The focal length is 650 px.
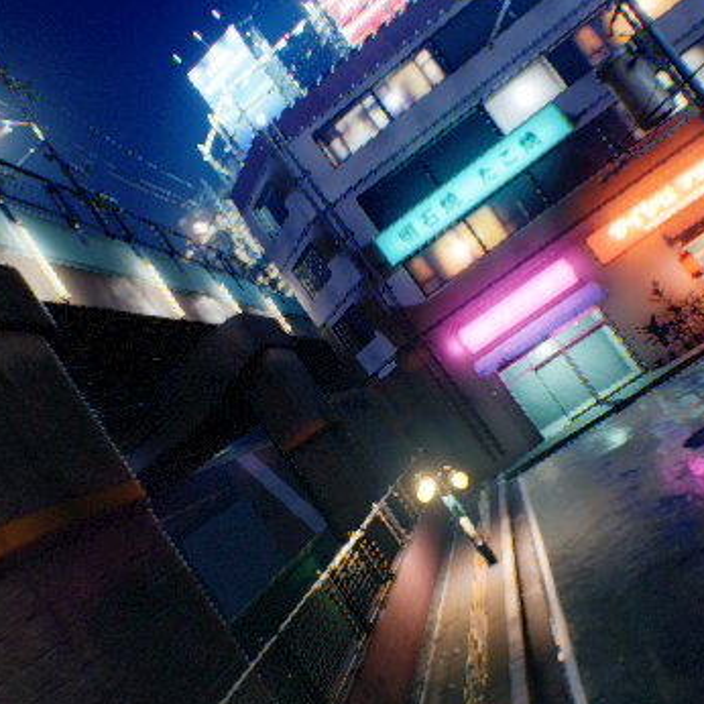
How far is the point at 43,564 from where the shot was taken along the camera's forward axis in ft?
24.3

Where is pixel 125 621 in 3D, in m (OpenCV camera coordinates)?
(-2.84, 3.39, 7.89)

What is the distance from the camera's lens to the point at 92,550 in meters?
8.22

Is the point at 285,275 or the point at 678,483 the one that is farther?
the point at 285,275

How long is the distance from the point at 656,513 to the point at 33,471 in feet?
31.5

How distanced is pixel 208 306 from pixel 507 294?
10.9m

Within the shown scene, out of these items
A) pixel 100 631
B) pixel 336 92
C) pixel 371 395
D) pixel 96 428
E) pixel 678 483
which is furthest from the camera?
pixel 371 395

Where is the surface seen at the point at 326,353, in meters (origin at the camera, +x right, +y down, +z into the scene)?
(-1.48, 0.19, 37.82)

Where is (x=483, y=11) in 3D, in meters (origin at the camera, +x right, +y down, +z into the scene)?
(4.78, -12.31, 24.88)

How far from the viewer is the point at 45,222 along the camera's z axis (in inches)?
583

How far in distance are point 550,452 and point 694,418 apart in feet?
24.0

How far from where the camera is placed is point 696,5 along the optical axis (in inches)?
897

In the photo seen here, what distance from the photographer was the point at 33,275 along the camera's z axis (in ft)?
42.4

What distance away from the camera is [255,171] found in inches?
1054

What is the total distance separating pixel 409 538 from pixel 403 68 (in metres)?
18.3

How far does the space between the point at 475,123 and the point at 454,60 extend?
2456 millimetres

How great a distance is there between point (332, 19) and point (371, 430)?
39.9 meters

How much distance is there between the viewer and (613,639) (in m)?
7.79

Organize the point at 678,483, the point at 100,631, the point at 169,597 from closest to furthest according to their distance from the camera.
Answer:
the point at 100,631
the point at 169,597
the point at 678,483

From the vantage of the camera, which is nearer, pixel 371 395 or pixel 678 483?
pixel 678 483

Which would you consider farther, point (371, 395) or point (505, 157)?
point (371, 395)

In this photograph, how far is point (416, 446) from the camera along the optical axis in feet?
87.2

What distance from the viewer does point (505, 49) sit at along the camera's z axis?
24040 mm
